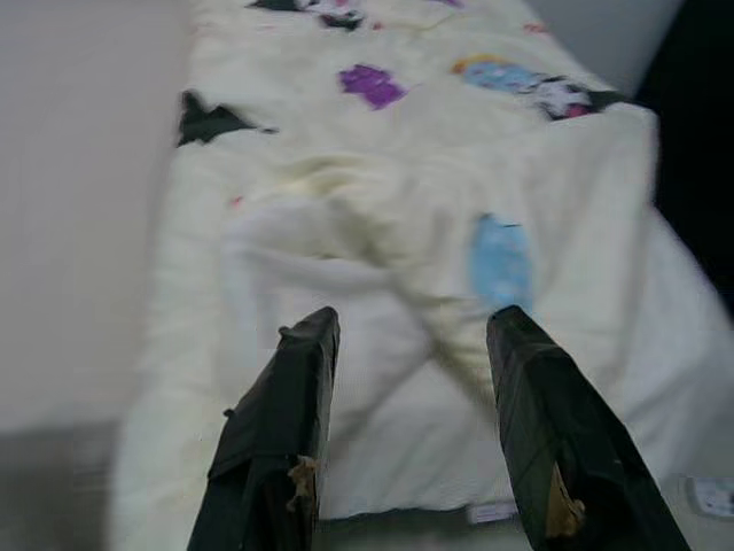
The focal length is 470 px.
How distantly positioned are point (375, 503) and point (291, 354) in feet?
1.08

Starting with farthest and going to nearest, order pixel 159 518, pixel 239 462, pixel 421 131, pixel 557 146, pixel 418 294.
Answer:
pixel 421 131
pixel 557 146
pixel 418 294
pixel 159 518
pixel 239 462

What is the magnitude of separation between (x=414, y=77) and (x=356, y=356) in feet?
1.52

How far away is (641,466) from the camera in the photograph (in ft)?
0.22

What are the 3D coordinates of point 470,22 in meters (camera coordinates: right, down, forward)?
(0.179, -0.425, 0.798)

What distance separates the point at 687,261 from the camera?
49.1 cm

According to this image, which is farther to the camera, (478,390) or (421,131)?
(421,131)

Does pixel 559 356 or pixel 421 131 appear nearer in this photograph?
pixel 559 356

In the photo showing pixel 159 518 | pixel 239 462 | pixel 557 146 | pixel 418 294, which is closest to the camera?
pixel 239 462

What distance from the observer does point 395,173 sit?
0.33 meters

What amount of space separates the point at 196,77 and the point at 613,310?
557mm

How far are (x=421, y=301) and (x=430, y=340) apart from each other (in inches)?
1.62

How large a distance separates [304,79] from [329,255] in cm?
36.4

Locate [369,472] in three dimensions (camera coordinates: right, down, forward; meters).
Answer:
(0.002, 0.150, 0.343)

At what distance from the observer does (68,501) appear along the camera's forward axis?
0.42 meters

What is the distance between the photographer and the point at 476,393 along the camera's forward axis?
1.206 feet

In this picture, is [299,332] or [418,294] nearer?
[299,332]

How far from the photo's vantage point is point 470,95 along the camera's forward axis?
623 millimetres

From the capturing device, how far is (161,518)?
26.4 cm

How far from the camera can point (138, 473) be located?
0.28 m

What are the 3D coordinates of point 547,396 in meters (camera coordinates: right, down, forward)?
(0.029, 0.020, 0.074)

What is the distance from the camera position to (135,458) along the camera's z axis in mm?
290

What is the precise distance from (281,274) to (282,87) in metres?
0.37
